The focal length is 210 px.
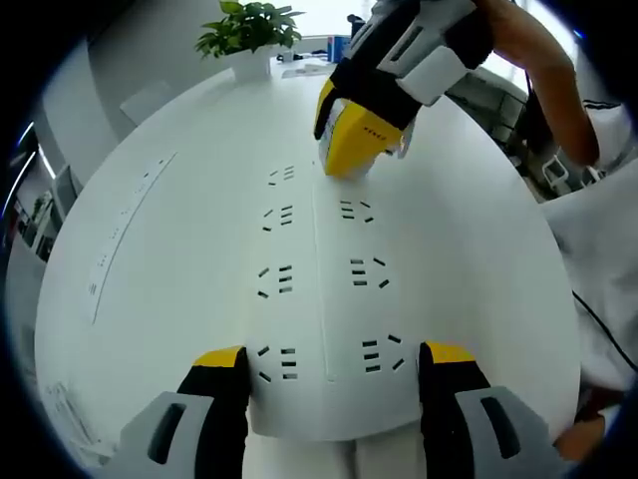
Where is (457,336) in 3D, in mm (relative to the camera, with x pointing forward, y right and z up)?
(117, 89, -60)

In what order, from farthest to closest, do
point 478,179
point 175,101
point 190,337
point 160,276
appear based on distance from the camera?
point 175,101, point 478,179, point 160,276, point 190,337

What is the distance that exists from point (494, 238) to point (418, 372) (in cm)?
15.6

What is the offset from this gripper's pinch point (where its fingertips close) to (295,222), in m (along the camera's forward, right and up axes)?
(0.009, -0.018, 0.068)

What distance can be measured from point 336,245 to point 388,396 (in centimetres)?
8.4

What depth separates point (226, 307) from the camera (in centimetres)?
13.4

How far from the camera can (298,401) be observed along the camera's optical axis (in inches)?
2.94

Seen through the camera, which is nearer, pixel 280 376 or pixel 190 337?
pixel 280 376

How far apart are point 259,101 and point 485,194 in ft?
1.463

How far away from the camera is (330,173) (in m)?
0.119

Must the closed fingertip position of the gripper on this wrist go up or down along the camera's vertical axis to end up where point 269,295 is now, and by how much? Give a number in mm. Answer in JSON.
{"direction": "up", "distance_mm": 27}

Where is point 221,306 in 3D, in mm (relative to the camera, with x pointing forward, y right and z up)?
(134, -76, -41)

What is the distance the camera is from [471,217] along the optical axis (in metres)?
0.171

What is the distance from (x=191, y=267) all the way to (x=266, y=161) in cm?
14.2

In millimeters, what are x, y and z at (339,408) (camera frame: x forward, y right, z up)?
(72, 5, -68)

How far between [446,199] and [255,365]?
0.209 m

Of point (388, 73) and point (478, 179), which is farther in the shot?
point (478, 179)

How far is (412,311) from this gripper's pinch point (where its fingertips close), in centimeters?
5.9

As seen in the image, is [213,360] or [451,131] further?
[451,131]

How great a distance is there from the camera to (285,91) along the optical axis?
38.0 centimetres

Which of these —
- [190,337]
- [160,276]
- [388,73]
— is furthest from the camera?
[160,276]

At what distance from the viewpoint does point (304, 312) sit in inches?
3.78

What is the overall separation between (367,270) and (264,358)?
6.9cm

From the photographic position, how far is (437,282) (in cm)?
13.9

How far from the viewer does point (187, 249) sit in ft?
0.526

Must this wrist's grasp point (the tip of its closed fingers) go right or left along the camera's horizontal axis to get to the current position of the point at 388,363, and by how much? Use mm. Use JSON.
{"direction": "right", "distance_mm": 30}

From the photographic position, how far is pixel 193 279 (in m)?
0.145
